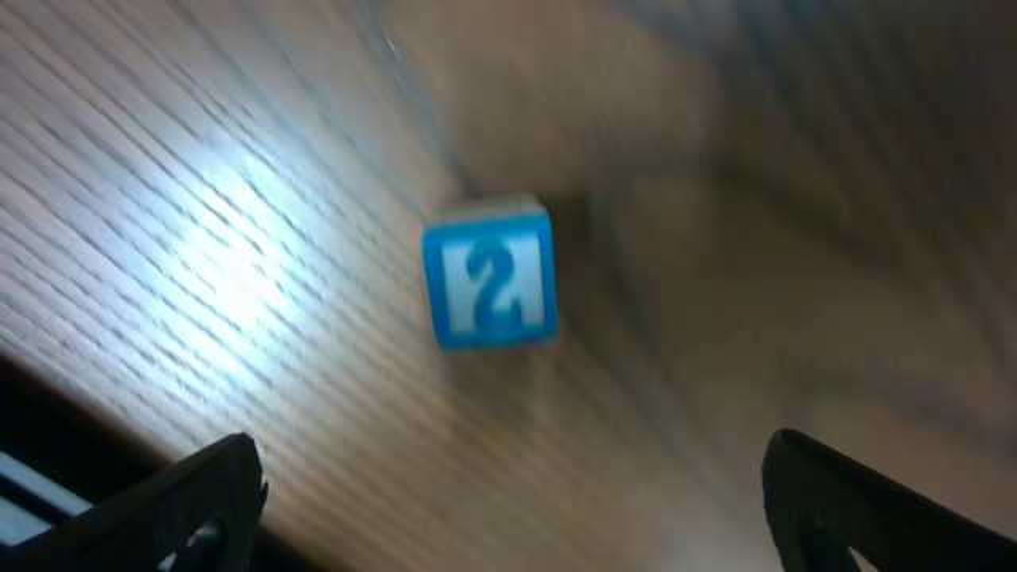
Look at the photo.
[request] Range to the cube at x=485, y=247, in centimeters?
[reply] 11.9 centimeters
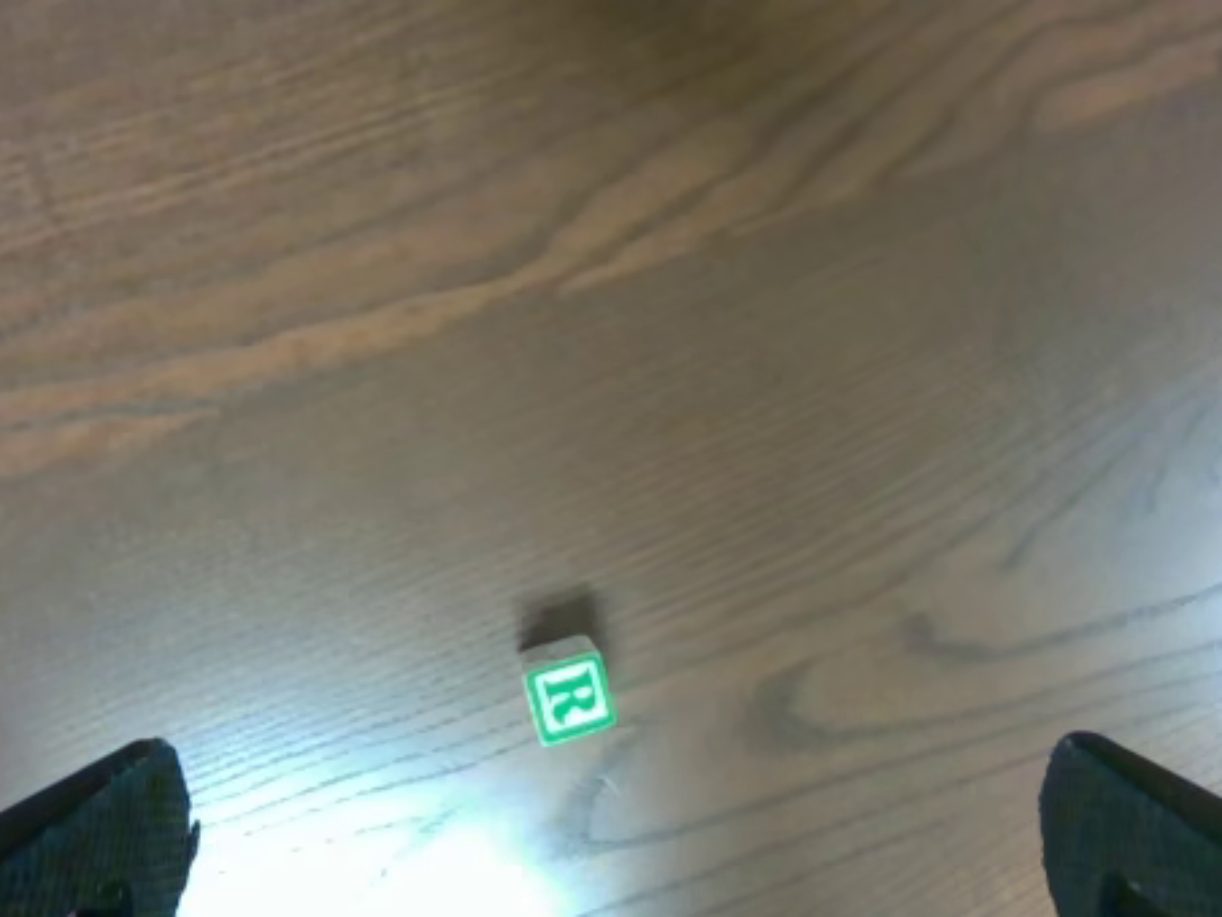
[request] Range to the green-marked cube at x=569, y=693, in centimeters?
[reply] 33.1 centimeters
